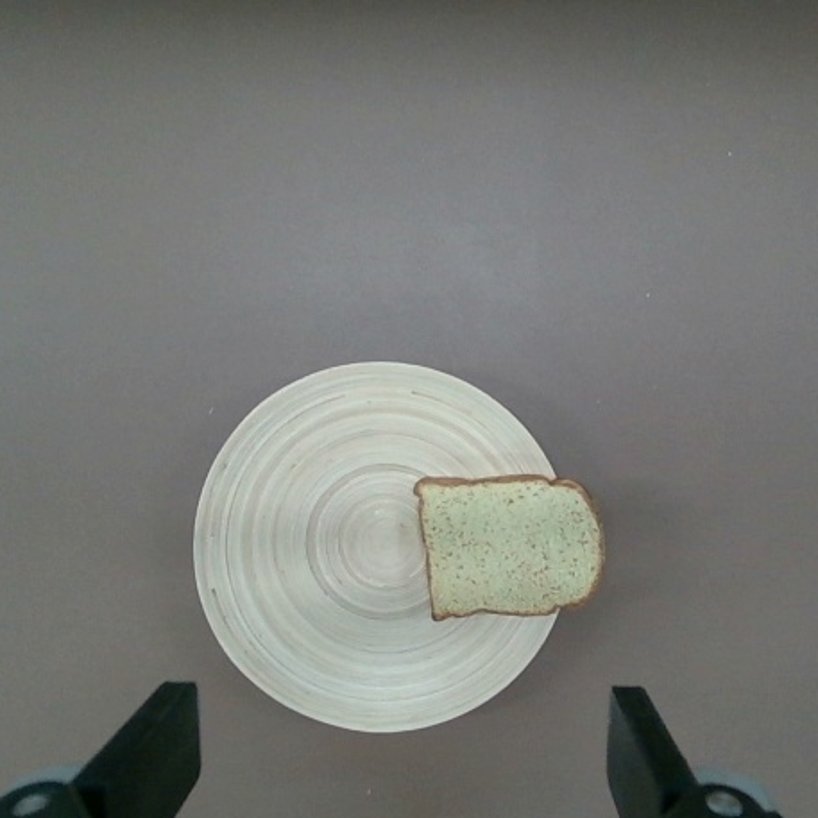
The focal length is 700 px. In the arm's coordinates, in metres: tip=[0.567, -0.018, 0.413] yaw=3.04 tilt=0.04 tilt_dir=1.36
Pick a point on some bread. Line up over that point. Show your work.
Bread: pixel (514, 545)
Spot straight below the gripper: (440, 453)
Offset right in the image ≈ 0.056 m
Offset up in the image ≈ -0.068 m
Image right, in the arm's axes = (cos(yaw), sin(yaw)) = (cos(3.04), sin(3.04)) = (-0.995, 0.101)
Image up, in the arm's axes = (-sin(yaw), cos(yaw)) = (-0.101, -0.995)
Move = offset right × image right + offset up × image up = 0.056 × (-0.995, 0.101) + (-0.068) × (-0.101, -0.995) = (-0.049, 0.073) m
Target = tip + move = (0.567, -0.018) + (-0.049, 0.073) = (0.518, 0.055) m
Length of the move = √((-0.049)² + 0.073²) = 0.088 m
Lined up before moving (within 0.02 m)? 0.088 ≥ 0.02, so no
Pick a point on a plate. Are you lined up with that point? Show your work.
Plate: pixel (308, 537)
Spot straight below the gripper: (440, 453)
Offset right in the image ≈ -0.111 m
Offset up in the image ≈ -0.069 m
Image right, in the arm's axes = (cos(yaw), sin(yaw)) = (cos(3.04), sin(3.04)) = (-0.995, 0.101)
Image up, in the arm's axes = (-sin(yaw), cos(yaw)) = (-0.101, -0.995)
Move = offset right × image right + offset up × image up = -0.111 × (-0.995, 0.101) + (-0.069) × (-0.101, -0.995) = (0.117, 0.057) m
Target = tip + move = (0.567, -0.018) + (0.117, 0.057) = (0.684, 0.039) m
Length of the move = √(0.117² + 0.057²) = 0.130 m
Lined up (within 0.02 m)? 0.130 ≥ 0.02, so no
